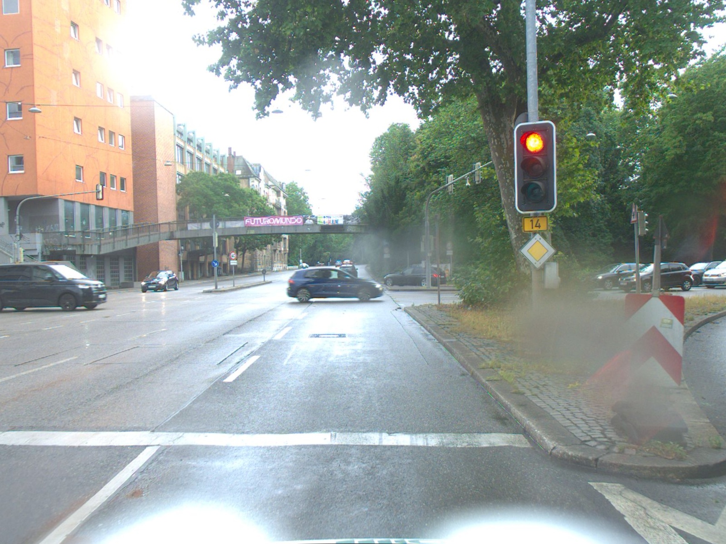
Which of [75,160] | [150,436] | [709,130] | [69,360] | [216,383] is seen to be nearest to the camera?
[150,436]

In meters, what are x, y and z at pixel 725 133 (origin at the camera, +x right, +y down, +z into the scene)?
(28.06, -10.19, 56.87)

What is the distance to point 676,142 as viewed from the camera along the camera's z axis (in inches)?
2280

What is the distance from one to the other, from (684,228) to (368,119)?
44.9 metres

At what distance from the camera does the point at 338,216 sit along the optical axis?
76350mm

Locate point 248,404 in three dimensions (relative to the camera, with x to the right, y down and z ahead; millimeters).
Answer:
(-1268, 1404, 8135)

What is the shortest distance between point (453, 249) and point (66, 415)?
160 ft

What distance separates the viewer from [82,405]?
26.5 feet

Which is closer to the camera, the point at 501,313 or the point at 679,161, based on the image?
the point at 501,313

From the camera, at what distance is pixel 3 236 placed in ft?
187

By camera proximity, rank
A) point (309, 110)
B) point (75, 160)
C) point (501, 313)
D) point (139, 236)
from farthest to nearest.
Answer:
point (139, 236) > point (75, 160) > point (309, 110) > point (501, 313)

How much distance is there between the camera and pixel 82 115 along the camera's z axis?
209 ft

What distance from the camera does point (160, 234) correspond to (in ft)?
236

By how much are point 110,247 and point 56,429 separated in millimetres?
57321

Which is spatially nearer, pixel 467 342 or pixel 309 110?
pixel 467 342

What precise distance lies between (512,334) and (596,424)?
8082 millimetres

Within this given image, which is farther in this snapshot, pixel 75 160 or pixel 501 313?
pixel 75 160

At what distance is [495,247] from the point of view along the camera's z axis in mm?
24375

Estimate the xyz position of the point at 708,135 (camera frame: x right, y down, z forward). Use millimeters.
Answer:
(27255, -10292, 57964)

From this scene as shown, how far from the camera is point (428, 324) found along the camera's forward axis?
17703 millimetres

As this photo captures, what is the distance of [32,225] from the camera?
5998cm

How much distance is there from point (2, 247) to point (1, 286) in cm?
3073

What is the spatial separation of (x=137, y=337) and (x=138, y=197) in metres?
66.2
